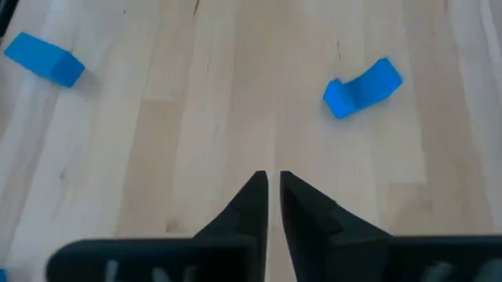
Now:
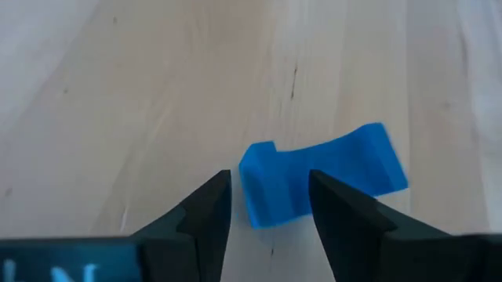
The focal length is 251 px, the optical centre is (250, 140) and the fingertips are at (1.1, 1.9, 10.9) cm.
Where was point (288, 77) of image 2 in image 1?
[335, 48]
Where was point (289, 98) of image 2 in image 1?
[338, 58]
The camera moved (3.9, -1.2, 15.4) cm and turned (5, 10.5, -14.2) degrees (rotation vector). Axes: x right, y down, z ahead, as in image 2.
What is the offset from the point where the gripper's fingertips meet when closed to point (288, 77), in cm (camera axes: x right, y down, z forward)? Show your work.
In image 1: (335, 48)
Lens distortion: small, but the shift is too small to rely on once the turn is undone
Depth: about 14.2 cm
Right of the camera = (x - centre x) * depth / focal length = (288 - 250) * 14.2 / 251 = 2.1 cm
Down from the camera = (y - centre y) * depth / focal length = (77 - 140) * 14.2 / 251 = -3.6 cm
Offset = (right, down, depth) - fingertips = (2.1, -3.6, 14.2) - (1.1, 1.9, 10.9) = (1.0, -5.5, 3.3) cm
Would the fingertips close on that exact spot? no
